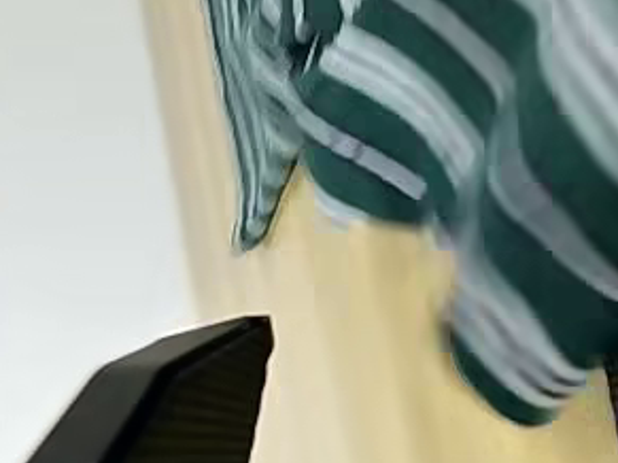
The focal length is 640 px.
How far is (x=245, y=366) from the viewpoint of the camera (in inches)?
3.61

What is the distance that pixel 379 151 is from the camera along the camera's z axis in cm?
14.5

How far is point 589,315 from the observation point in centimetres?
8.5

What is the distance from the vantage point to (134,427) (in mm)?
67

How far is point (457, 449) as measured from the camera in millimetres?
164

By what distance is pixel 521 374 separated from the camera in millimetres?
98

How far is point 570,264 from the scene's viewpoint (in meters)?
0.085

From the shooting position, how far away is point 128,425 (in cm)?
6.7

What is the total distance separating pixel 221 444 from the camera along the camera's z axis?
8.6 centimetres
